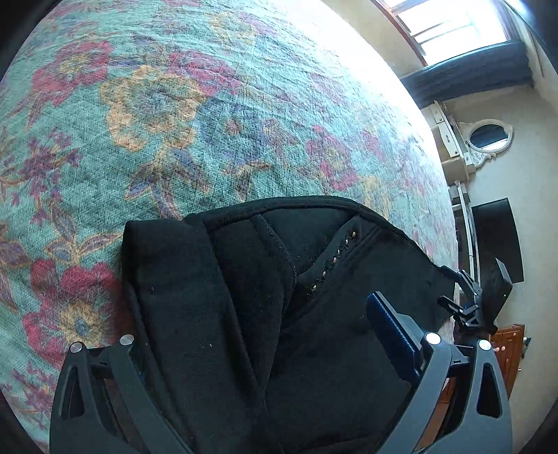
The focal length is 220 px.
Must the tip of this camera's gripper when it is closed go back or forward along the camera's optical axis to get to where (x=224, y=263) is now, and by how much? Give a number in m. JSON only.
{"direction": "back", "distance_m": 0.029}

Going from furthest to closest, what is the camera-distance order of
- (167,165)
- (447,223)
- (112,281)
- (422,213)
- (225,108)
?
1. (447,223)
2. (422,213)
3. (225,108)
4. (167,165)
5. (112,281)

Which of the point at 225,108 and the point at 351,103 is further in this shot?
the point at 351,103

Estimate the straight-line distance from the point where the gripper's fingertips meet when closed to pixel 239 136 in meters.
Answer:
0.109

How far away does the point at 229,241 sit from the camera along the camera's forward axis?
10.6cm

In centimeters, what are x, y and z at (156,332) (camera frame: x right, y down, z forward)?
(-5.0, 4.0, 7.1)

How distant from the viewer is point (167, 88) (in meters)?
0.105

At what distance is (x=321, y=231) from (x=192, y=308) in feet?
0.348

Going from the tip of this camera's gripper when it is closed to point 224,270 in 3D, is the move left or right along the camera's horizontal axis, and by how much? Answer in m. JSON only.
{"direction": "left", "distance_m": 0.026}

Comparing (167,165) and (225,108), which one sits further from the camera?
(225,108)

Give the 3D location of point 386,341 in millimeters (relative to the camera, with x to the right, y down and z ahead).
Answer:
(51, 51, 84)

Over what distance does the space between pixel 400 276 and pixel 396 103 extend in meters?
0.639

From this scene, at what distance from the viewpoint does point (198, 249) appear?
0.093 meters

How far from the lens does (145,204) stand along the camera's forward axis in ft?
0.303

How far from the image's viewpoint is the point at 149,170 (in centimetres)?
9.5

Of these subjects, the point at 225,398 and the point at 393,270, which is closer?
the point at 225,398

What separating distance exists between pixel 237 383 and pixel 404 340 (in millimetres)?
78

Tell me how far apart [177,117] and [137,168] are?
0.044 meters

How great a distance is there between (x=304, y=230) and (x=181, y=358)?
10.8cm

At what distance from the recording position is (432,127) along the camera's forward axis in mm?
1961

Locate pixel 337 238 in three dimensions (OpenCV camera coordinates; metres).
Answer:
(0.046, 0.003, 0.168)

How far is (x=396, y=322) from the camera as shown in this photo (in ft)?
0.262

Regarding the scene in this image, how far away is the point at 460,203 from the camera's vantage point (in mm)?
1632

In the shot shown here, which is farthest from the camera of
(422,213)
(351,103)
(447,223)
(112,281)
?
(447,223)

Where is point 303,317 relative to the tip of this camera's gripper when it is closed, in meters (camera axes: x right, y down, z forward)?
(0.017, 0.023, 0.011)

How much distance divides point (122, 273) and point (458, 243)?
2437 mm

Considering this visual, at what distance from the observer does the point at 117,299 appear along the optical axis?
0.075 metres
